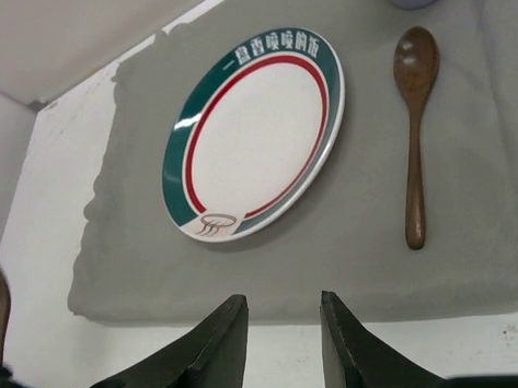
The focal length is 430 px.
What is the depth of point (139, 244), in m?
0.430
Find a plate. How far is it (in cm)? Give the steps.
Location: (254, 133)
Opposite edges: (188, 235), (318, 34)
Apparent size = √((318 − 188)² + (235 − 34)²) = 239 px
Real size ≈ 19.5 cm
Distance = focal length × real size / apparent size = 430 × 19.5 / 239 = 35.1 cm
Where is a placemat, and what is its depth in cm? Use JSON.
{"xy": [507, 142], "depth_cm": 23.9}
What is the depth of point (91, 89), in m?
0.656
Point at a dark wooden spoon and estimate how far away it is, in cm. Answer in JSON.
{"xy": [417, 57], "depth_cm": 29.2}
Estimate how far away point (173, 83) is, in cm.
47.9
